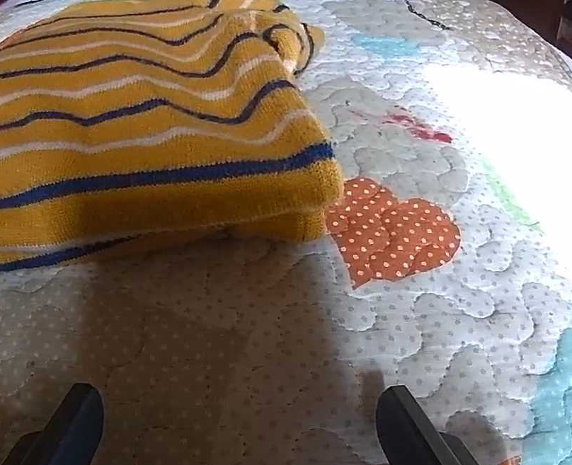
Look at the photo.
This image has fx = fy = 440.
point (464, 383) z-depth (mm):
126
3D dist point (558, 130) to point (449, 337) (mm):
188
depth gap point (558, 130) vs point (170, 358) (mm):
105
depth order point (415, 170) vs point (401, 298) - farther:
point (415, 170)
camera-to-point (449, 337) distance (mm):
138
